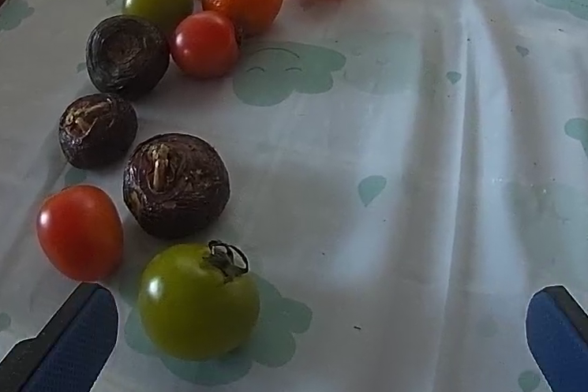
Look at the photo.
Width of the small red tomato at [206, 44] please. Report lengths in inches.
1.2
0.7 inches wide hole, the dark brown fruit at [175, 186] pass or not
no
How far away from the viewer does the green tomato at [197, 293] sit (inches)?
5.0
